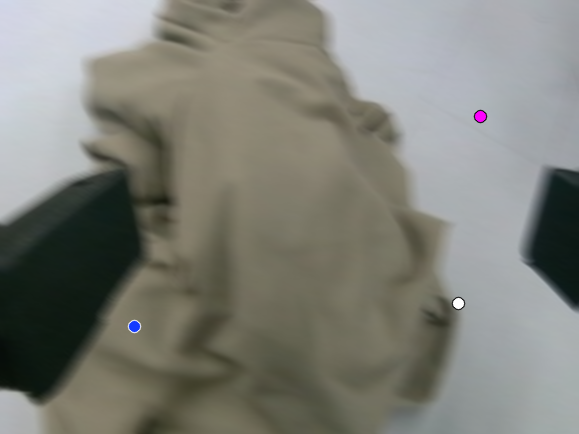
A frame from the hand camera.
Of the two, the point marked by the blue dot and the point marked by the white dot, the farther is the point marked by the white dot.
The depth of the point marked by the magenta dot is 25.8 centimeters.
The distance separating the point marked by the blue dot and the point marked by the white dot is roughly 15.7 centimeters.
